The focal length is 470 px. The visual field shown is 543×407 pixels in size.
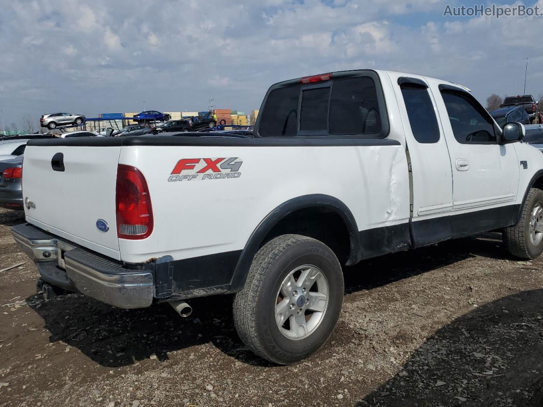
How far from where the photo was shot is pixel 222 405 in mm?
2775

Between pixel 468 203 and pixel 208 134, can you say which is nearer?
pixel 468 203

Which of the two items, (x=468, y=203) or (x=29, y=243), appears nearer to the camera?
(x=29, y=243)

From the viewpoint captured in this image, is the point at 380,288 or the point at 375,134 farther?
the point at 380,288

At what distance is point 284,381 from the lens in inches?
119

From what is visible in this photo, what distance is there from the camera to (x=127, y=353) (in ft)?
11.4

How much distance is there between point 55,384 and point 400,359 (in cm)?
232

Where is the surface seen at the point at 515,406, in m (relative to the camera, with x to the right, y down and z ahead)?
(1.42, 1.18, 2.65)

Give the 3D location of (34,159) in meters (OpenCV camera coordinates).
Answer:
(-1.75, -0.32, 3.51)

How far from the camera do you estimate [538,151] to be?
548 cm

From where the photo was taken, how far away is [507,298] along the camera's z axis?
4.31 meters

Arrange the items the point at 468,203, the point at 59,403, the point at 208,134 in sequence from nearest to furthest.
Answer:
the point at 59,403, the point at 468,203, the point at 208,134

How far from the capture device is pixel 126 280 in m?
2.51

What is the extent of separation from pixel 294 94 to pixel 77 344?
3000 millimetres

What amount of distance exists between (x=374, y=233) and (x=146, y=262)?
1.83 meters

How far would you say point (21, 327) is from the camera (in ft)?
13.3

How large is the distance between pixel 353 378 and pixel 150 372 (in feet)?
4.50

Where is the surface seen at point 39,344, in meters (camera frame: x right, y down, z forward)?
(-1.81, 1.10, 3.69)

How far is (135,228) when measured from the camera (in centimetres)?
252

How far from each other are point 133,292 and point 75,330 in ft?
5.75

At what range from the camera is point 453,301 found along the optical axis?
429 cm

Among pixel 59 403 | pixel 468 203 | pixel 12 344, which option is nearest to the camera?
pixel 59 403

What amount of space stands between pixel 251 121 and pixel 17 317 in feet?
217
